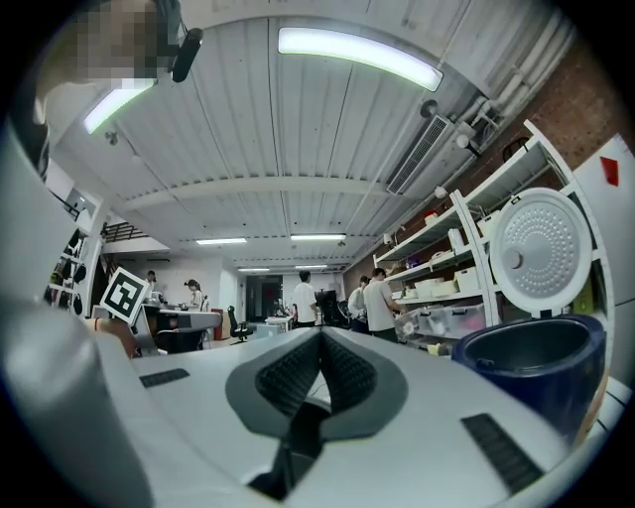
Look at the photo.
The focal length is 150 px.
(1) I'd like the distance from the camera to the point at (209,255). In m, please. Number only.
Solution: 4.43
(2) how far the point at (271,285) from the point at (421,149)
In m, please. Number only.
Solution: 5.61
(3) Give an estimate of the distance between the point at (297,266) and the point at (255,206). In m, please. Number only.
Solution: 3.07
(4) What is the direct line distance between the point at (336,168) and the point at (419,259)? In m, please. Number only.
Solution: 2.06
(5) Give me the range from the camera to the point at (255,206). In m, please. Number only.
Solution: 2.60
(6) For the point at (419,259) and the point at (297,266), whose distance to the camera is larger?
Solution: point at (297,266)
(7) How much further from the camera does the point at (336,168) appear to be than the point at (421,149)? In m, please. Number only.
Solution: 0.60
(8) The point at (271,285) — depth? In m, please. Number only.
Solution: 5.39
